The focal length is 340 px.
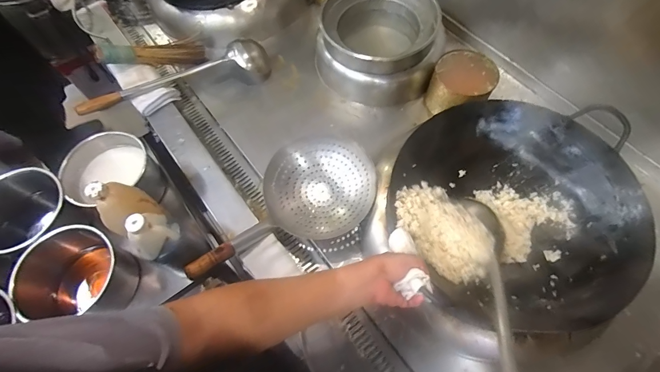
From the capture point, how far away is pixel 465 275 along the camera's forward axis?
629 mm

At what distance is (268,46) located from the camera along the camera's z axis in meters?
1.095

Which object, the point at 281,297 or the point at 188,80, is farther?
the point at 188,80

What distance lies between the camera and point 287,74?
39.73 inches

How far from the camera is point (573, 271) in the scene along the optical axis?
23.96 inches

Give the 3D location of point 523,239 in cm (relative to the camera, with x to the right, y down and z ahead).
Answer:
(37.7, 10.5, 66.4)

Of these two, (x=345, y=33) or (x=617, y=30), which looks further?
(x=345, y=33)

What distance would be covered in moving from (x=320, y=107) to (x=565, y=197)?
623 mm

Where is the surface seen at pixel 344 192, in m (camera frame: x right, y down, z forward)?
(0.035, 0.014, 0.812)

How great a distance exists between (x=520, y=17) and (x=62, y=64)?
1.842 m

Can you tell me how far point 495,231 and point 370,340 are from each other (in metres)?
0.341

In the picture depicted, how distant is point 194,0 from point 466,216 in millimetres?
975

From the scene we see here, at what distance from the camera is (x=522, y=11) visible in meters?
0.897

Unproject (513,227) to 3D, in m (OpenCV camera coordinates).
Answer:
(0.367, 0.083, 0.679)

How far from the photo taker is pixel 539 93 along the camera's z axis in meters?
0.961

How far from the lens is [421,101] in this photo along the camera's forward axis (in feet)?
3.139

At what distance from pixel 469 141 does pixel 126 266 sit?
0.790 meters

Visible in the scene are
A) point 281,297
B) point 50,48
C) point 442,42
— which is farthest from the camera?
point 50,48

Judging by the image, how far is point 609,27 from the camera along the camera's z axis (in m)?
0.752

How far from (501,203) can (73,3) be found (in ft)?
4.416

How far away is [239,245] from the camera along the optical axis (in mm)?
687

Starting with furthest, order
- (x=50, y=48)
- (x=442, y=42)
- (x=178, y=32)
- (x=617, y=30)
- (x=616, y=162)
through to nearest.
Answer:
(x=50, y=48)
(x=178, y=32)
(x=442, y=42)
(x=617, y=30)
(x=616, y=162)

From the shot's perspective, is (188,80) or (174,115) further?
(188,80)
